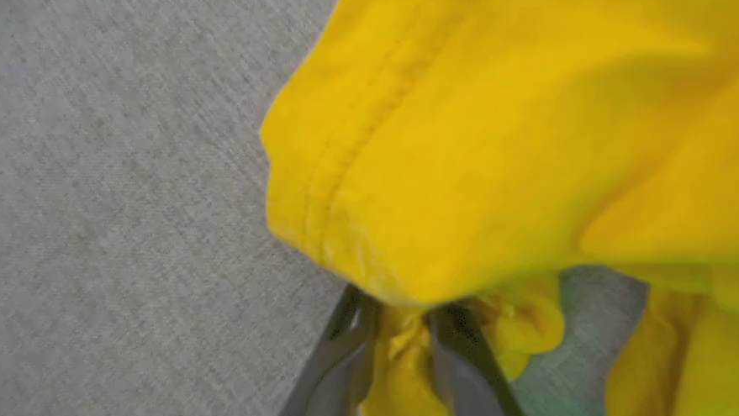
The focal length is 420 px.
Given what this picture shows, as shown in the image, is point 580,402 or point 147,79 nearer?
point 580,402

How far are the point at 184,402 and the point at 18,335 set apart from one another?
0.049m

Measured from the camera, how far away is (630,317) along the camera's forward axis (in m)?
0.082

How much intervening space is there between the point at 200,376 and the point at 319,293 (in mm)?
34

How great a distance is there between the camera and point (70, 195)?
0.108 metres

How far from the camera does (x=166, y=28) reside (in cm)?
10.6

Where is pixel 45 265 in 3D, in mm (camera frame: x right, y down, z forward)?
(-81, 15, 108)

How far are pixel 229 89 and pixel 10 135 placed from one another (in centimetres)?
6.3

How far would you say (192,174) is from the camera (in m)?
0.101

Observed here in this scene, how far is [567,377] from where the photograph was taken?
8.4 cm

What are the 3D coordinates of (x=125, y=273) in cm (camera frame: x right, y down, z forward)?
(-5.9, 1.6, 10.3)

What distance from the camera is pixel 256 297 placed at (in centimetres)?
9.6

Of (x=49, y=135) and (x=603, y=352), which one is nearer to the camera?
(x=603, y=352)

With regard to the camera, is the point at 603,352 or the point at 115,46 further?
the point at 115,46

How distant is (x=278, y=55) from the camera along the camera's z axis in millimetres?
100

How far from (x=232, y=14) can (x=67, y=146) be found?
5.4cm

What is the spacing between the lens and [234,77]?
10.1 cm
